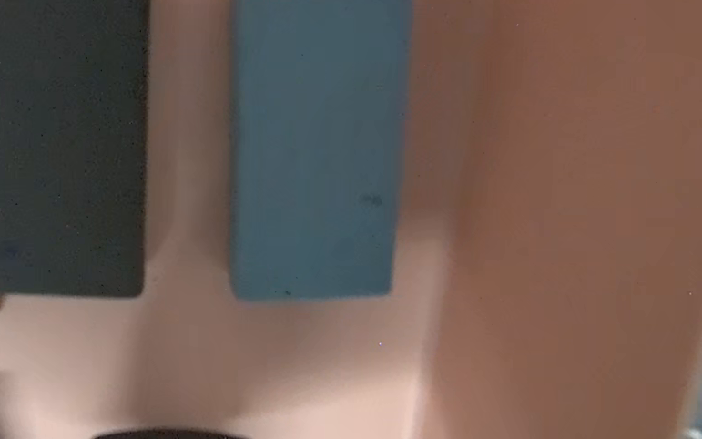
The picture puts pixel (246, 125) at a depth of 9cm.
Along the camera's viewing axis, pixel (75, 25) is 8cm out.
The depth of pixel (299, 183) is 9cm.
The z-distance from the camera to pixel (46, 152) is 8cm.
